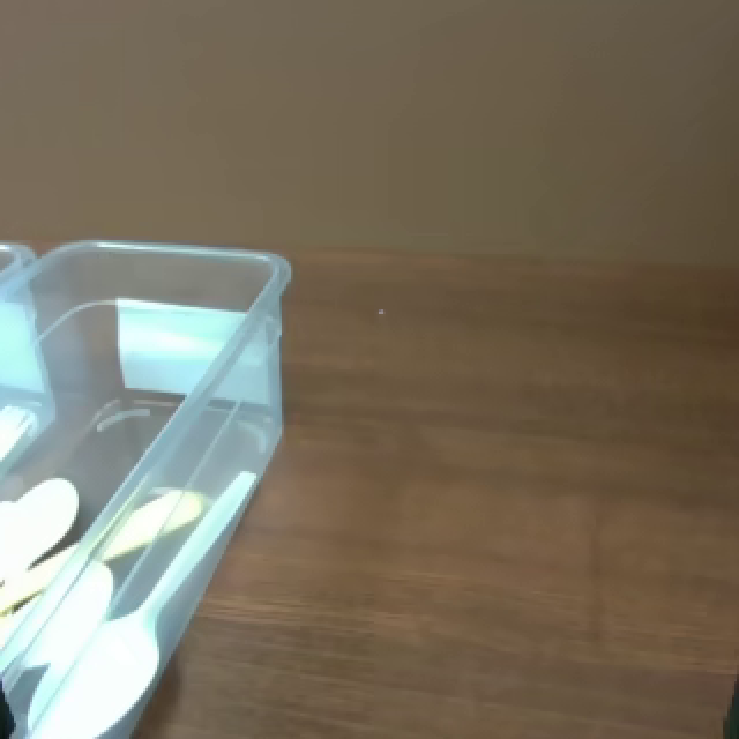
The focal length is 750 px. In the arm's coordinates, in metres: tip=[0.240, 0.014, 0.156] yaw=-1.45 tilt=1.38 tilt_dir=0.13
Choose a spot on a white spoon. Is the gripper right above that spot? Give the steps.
White spoon: at (88, 691)
Going straight down, the gripper lands: below the picture
Error right in the picture: about -0.102 m
Error up in the picture: about 0.102 m
Picture right, in the arm's axes = (cos(yaw), sin(yaw)) = (cos(-1.45), sin(-1.45)) = (0.121, -0.993)
Picture up, in the arm's axes = (-sin(yaw), cos(yaw)) = (0.993, 0.121)
Move = error right * picture right + error up * picture up = -0.102 * (0.121, -0.993) + 0.102 * (0.993, 0.121) = (0.089, 0.114) m
Target = tip + move = (0.240, 0.014) + (0.089, 0.114) = (0.329, 0.128) m
Distance to move = sqrt(0.089^2 + 0.114^2) = 0.145 m
Lined up (within 0.02 m)? 0.145 >= 0.02, so no
